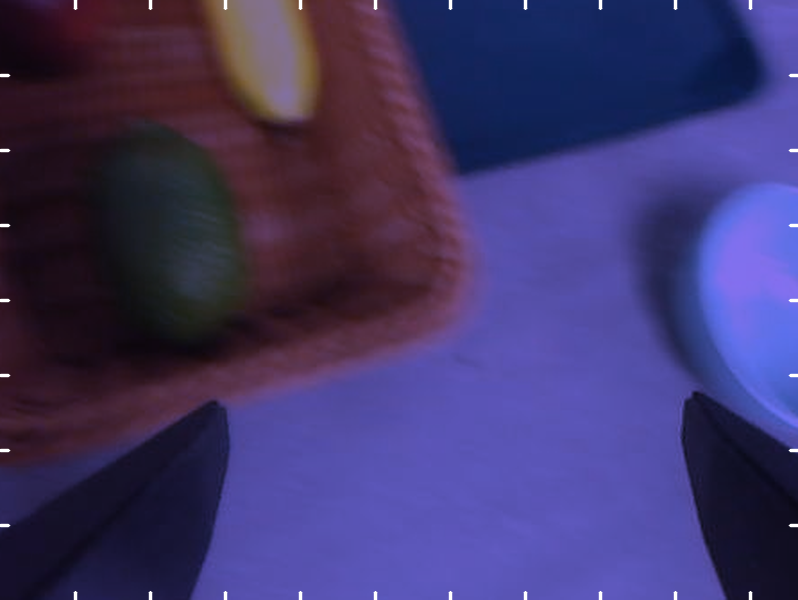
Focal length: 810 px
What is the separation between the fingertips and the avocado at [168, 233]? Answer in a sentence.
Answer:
That's about 7.7 inches.
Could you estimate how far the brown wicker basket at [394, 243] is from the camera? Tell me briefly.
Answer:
Approximately 13.6 inches.
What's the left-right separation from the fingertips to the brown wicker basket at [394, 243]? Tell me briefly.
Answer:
Roughly 1.1 inches left for the brown wicker basket at [394, 243].
